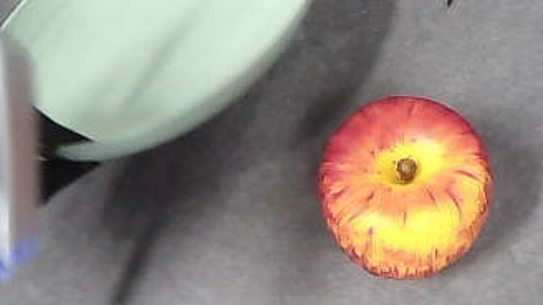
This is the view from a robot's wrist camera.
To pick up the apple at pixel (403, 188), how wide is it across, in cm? 6.5 cm
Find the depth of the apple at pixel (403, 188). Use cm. 28.9 cm
